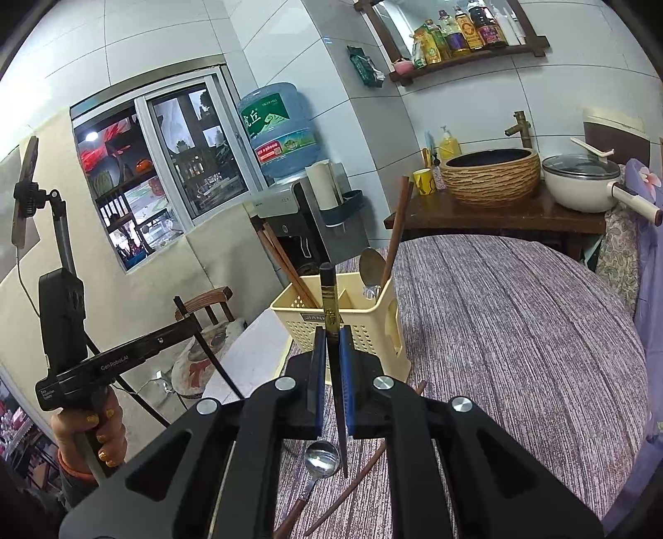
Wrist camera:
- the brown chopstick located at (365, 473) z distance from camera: 8.3 inches
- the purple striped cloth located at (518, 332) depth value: 11.3 inches
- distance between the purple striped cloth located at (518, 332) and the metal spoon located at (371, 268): 9.7 inches
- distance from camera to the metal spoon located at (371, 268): 11.0 inches
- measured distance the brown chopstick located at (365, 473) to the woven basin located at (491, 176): 29.5 inches
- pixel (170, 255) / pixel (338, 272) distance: 27.5 inches
